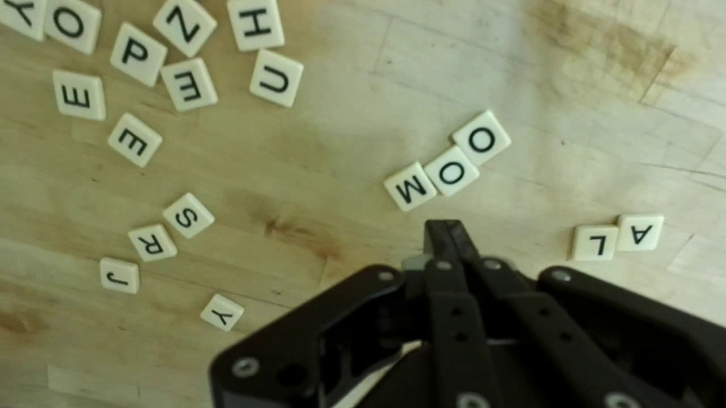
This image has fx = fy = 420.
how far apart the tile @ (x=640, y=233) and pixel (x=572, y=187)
41 millimeters
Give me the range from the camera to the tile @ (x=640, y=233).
198 millimeters
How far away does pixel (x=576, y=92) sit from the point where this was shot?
173 millimeters
